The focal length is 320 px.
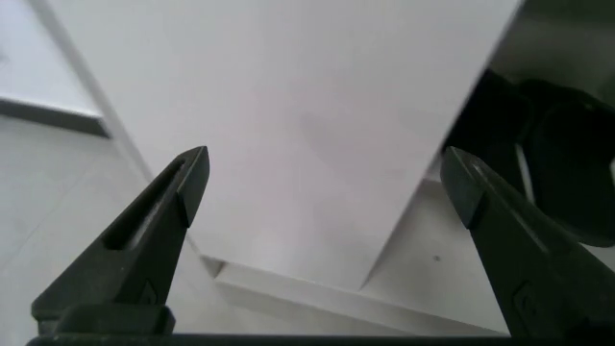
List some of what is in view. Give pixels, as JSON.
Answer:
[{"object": "black slippers", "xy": [548, 144]}]

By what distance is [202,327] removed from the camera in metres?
0.51
